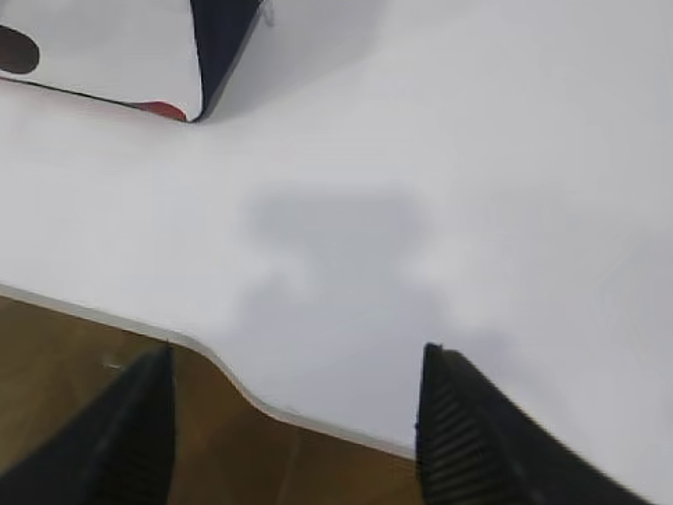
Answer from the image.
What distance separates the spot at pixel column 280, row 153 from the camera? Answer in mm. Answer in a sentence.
The spot at pixel column 280, row 153 has a depth from the camera of 426 millimeters.
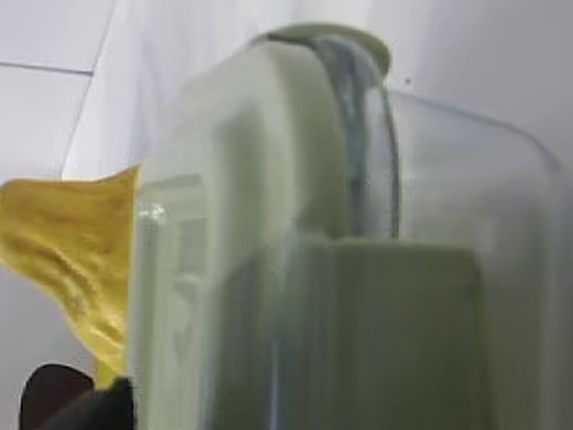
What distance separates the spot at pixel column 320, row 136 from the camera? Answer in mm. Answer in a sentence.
The spot at pixel column 320, row 136 has a depth from the camera of 127 millimeters.
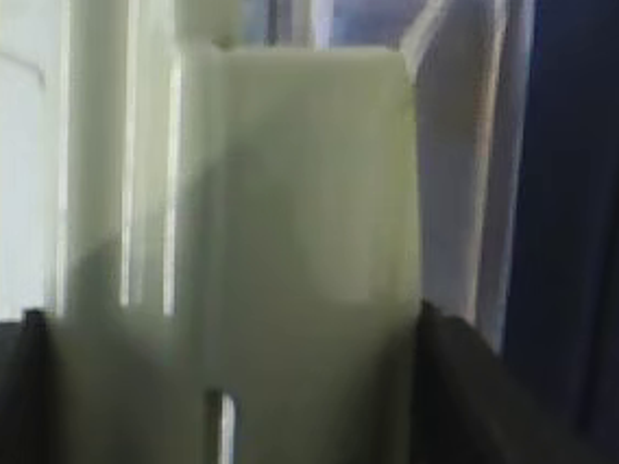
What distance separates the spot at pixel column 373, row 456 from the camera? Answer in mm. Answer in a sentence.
The spot at pixel column 373, row 456 has a depth from the camera of 111 millimeters.
